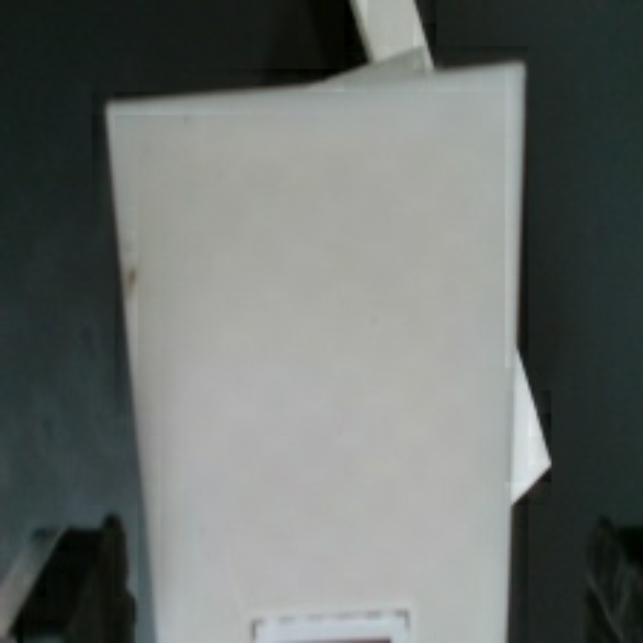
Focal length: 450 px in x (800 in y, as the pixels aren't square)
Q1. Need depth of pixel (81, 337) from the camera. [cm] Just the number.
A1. 24.2

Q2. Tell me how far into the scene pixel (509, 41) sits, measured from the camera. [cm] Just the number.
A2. 21.6

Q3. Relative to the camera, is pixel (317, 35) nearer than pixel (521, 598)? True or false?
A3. True.

